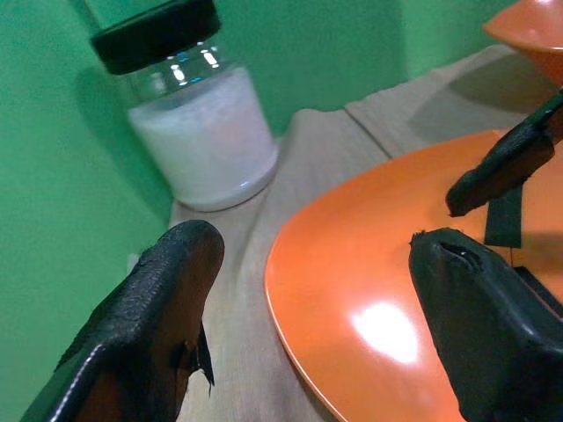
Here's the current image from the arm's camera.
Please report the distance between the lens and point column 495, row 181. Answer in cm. about 18.0 cm
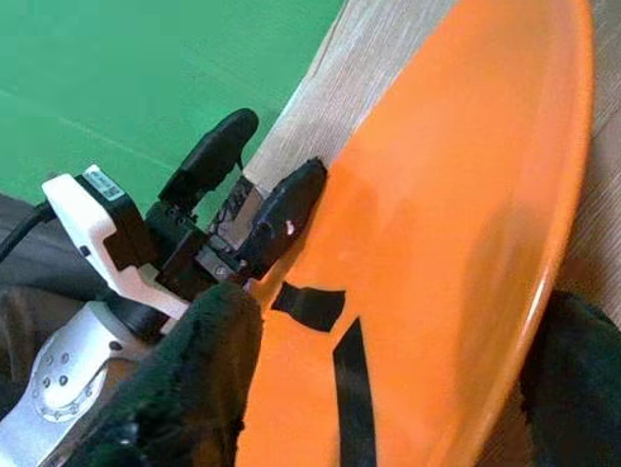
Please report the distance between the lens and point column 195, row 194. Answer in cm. about 29.2 cm
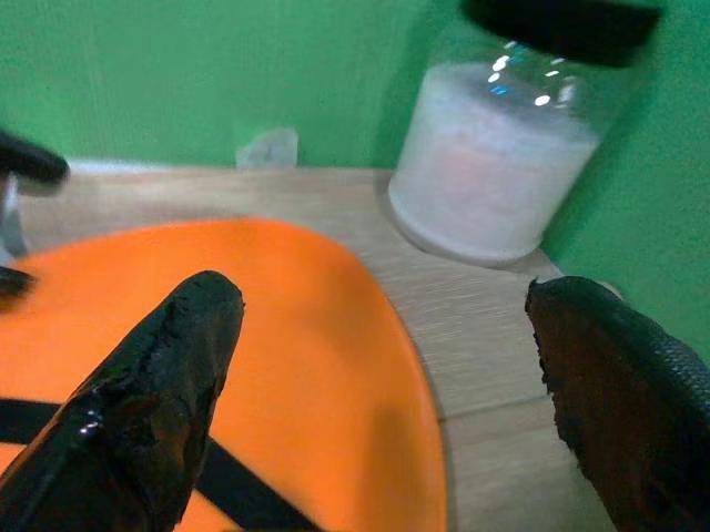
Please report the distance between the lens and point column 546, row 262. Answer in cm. about 32.3 cm
